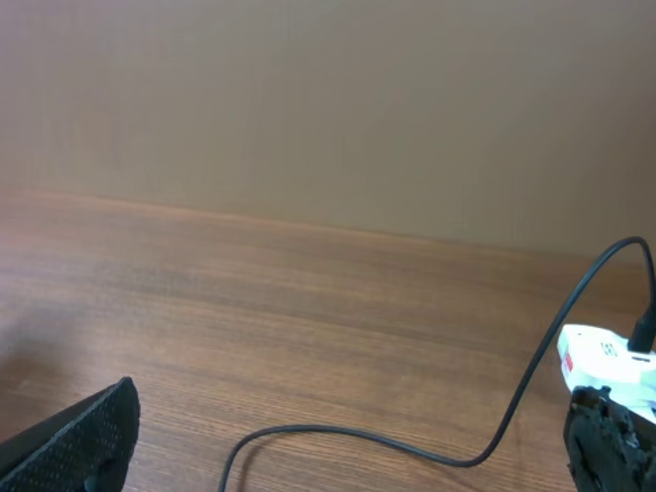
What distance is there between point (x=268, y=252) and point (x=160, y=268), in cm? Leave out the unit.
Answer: 12.6
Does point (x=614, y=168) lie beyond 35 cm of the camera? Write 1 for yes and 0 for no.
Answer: 1
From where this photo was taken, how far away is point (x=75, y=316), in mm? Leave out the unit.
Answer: 431
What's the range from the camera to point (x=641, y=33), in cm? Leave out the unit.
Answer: 44.9
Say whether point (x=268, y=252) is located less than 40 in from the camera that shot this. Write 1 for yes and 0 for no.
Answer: 1
